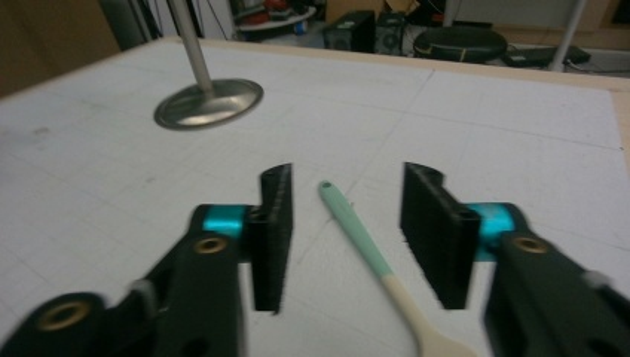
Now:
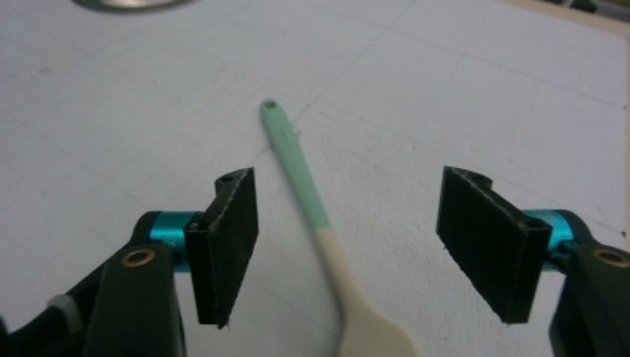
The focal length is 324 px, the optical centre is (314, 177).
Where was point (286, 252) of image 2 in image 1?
[362, 297]
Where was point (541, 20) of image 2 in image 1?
[532, 86]
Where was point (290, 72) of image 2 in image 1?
[335, 157]
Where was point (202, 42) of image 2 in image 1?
[262, 143]
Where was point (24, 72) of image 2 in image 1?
[137, 183]
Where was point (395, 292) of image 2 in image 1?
[456, 320]
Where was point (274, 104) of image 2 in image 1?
[329, 184]
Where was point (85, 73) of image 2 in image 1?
[180, 178]
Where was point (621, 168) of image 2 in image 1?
out of view
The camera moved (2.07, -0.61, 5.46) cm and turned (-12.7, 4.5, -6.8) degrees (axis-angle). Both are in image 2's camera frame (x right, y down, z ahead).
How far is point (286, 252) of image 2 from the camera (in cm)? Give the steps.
Same point in image 1: (362, 297)
Lens distortion: small
Corrected for the turn = (362, 297) rotated by (12.7, -4.5, 6.8) degrees = (325, 223)
Parallax in x = 325 − 286 = 39 px
Pixels from centre = 325 − 314 = 11 px
Depth = (focal length × move right − pixels from centre × move ahead) / parallax = (324 × 2.07 − 11 × 5.46) / 39 = (670.68 − 60.06) / 39 = 610.62 / 39 = 15.7 cm
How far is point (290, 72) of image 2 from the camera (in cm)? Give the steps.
Same point in image 1: (335, 157)
Lens distortion: small
Corrected for the turn = (335, 157) rotated by (12.7, -4.5, 6.8) degrees = (316, 84)
Parallax in x = 316 − 290 = 26 px
Pixels from centre = 316 − 314 = 2 px
Depth = (focal length × move right − pixels from centre × move ahead) / parallax = (324 × 2.07 − 2 × 5.46) / 26 = (670.68 − 10.92) / 26 = 659.76 / 26 = 25.4 cm
